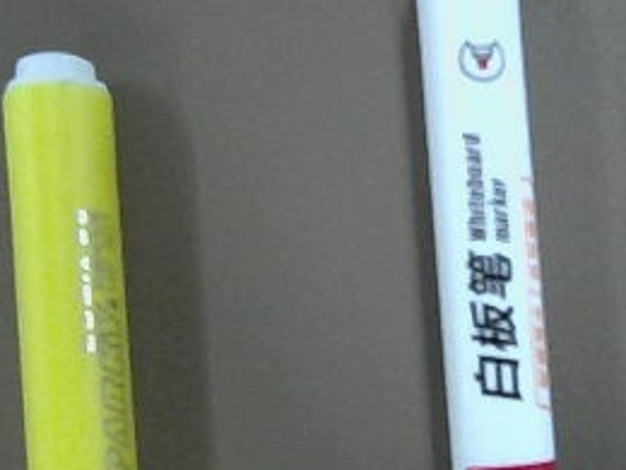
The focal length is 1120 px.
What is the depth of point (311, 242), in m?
0.176
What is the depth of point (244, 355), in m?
0.173
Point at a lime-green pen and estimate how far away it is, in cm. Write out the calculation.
Pixel: (68, 242)
Endpoints: (24, 435), (134, 427)
Apparent size = sqrt((134 - 24)^2 + (435 - 427)^2) = 110 px
Actual size: about 1.5 cm
Depth = focal length * actual size / apparent size = 1120 * 1.5 / 110 = 15.3 cm
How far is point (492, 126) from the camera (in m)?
0.163
